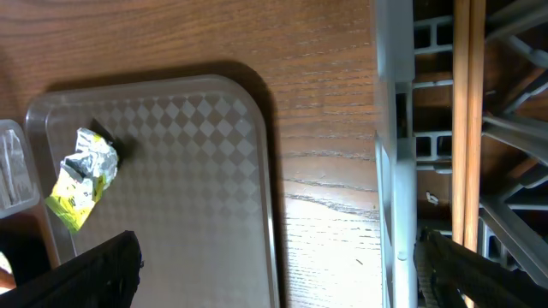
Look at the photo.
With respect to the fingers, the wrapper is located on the left.
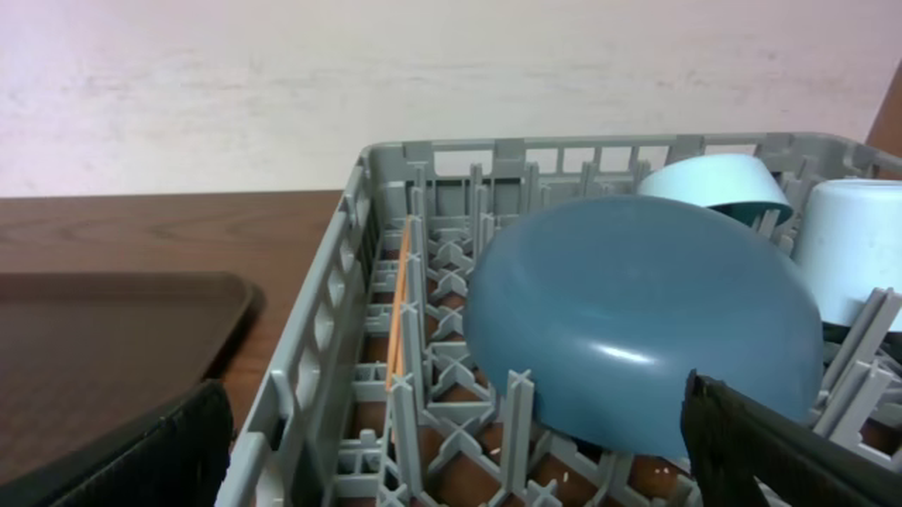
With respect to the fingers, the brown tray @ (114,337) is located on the left.
